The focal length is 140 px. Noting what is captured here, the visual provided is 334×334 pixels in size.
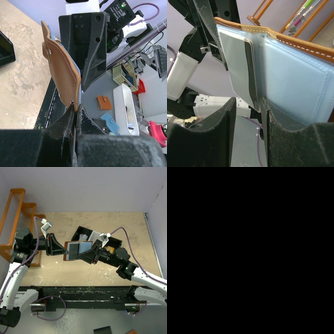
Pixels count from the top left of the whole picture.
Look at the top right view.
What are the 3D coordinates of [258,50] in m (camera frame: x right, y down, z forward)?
(0.007, -0.028, 0.118)

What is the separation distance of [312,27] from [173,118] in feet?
3.902

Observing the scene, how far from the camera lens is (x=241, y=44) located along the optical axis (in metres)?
0.127

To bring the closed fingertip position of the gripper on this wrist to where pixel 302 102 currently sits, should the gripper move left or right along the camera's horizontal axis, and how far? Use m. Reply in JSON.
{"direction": "right", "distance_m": 0.038}

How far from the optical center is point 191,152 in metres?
0.042

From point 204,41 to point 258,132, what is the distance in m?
0.472

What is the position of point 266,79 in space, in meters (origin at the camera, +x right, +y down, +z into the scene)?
(0.014, -0.004, 0.122)

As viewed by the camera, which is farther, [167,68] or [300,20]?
[167,68]

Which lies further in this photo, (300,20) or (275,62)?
(300,20)

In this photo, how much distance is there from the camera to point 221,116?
9.0 centimetres

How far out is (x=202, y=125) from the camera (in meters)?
0.074

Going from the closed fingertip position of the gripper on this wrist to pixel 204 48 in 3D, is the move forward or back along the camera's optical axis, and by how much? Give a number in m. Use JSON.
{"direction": "forward", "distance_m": 0.094}

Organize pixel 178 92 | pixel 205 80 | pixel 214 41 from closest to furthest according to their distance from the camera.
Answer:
1. pixel 214 41
2. pixel 178 92
3. pixel 205 80

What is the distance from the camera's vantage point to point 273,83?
11.5cm

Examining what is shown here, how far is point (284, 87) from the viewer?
0.342 ft

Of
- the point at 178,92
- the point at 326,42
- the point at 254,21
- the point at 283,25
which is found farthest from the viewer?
the point at 283,25

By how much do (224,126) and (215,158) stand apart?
0.055 ft

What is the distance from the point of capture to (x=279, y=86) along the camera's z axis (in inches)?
4.31

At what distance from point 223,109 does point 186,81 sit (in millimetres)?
331

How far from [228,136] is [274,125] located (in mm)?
33

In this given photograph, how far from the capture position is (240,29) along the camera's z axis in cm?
12.7

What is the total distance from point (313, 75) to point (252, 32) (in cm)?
6.4

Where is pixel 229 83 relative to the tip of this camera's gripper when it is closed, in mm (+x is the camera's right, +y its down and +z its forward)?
(-119, -19, 624)

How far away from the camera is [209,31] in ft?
0.654

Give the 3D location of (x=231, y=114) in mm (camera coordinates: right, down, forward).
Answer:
(-14, 24, 105)

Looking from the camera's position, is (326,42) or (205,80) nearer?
(326,42)

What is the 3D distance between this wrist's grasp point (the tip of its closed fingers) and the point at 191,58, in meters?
0.247
